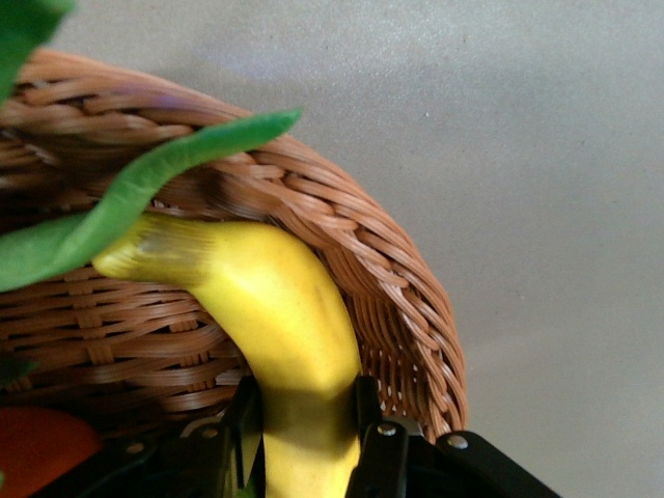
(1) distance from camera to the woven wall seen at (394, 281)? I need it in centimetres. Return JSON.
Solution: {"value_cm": 11.8}
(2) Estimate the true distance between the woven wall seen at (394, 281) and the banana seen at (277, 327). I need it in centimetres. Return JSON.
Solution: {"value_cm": 3.7}
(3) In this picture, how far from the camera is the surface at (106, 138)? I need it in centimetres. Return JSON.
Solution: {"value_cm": 8.2}
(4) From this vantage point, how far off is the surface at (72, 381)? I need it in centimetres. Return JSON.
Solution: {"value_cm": 16.0}
